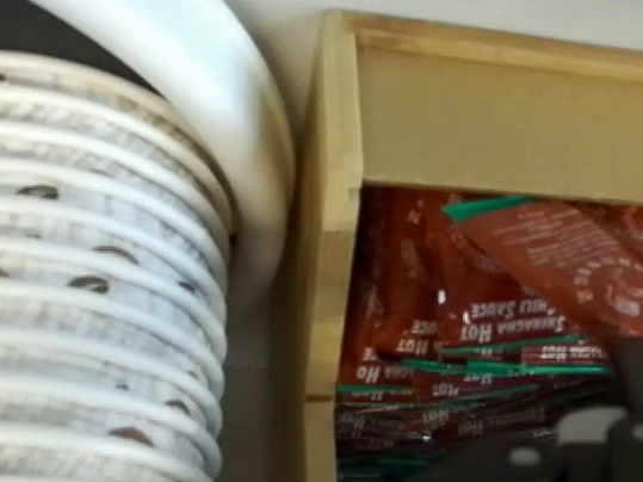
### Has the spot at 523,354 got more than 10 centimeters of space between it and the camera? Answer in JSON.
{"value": true}

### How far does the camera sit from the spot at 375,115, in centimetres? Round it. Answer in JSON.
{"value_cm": 21}

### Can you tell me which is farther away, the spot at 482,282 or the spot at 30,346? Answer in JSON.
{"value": "spot at 482,282"}

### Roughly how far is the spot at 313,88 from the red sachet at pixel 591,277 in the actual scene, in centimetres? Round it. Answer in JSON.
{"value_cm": 9}

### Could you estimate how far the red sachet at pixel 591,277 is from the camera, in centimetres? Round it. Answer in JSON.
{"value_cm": 20}

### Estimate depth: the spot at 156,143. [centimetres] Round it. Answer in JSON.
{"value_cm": 21}

